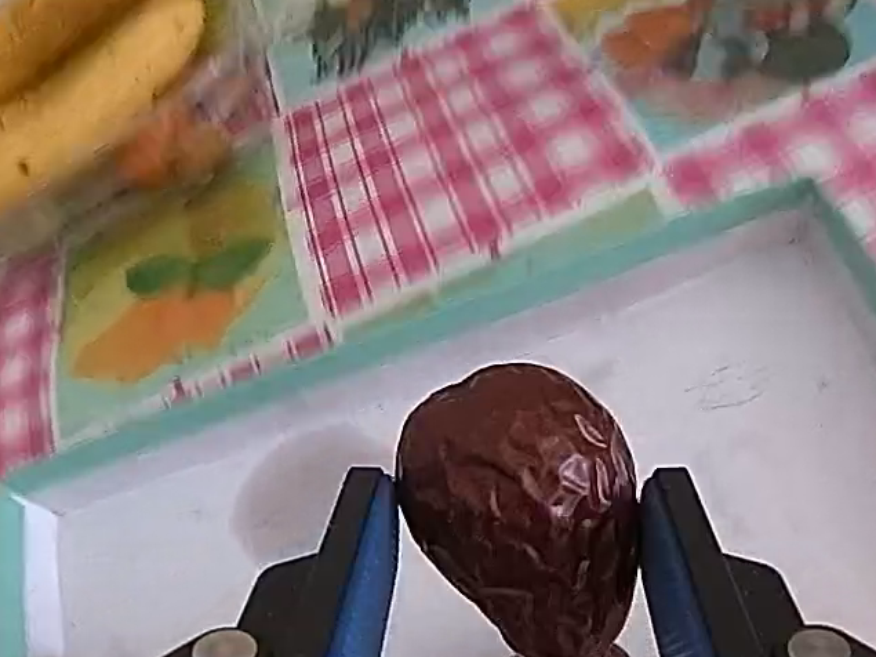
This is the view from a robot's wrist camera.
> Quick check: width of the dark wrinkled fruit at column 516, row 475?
42 millimetres or so.
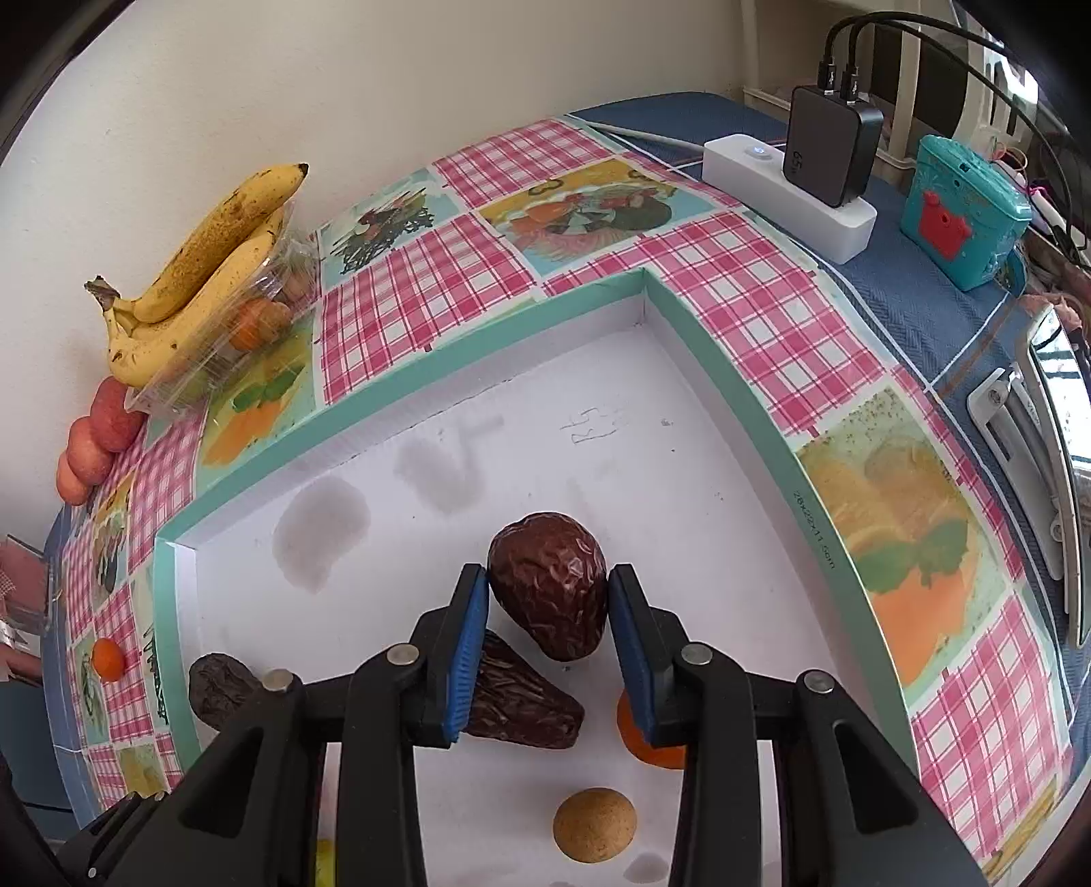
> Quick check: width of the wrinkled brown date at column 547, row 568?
41 millimetres or so.
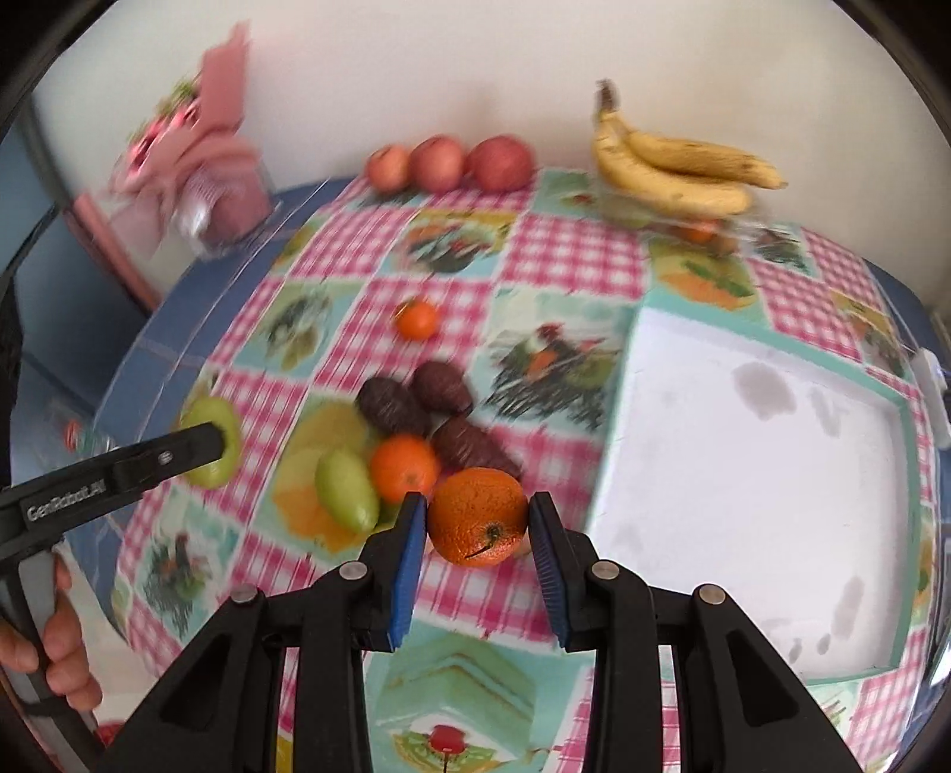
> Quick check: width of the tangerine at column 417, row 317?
33 millimetres or so.
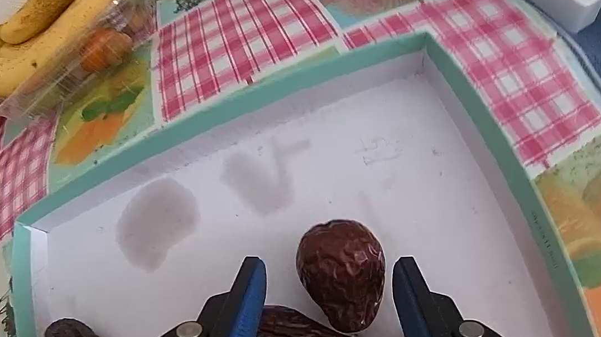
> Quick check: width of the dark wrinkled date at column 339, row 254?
31 millimetres or so.
